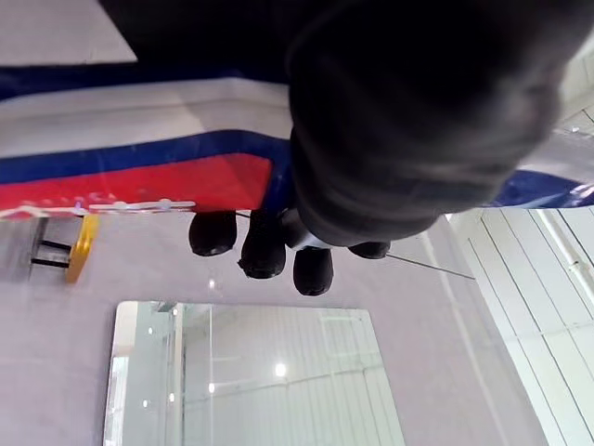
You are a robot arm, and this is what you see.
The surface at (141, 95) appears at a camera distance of 7.4cm.
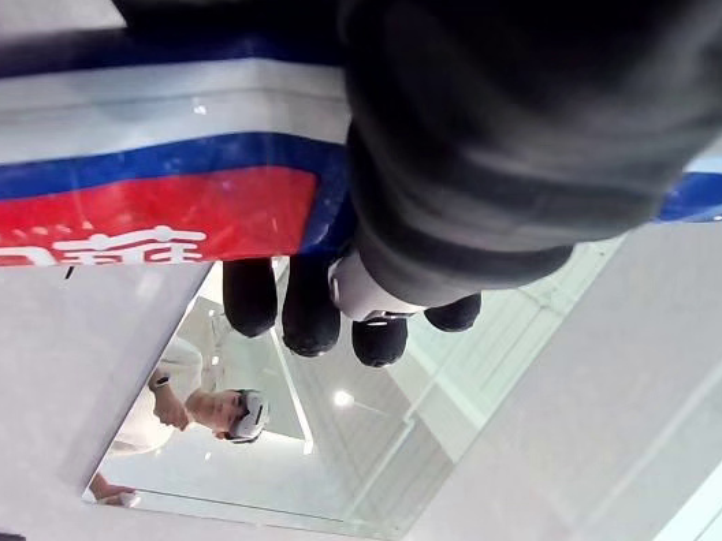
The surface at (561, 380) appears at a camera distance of 86.3cm.
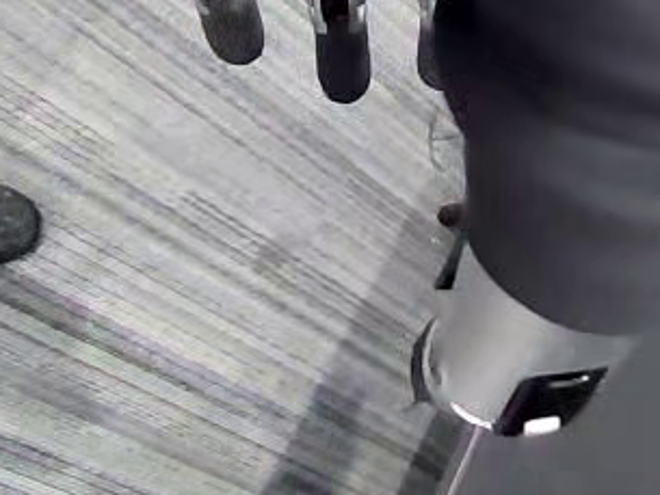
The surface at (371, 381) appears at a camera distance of 69.3cm.
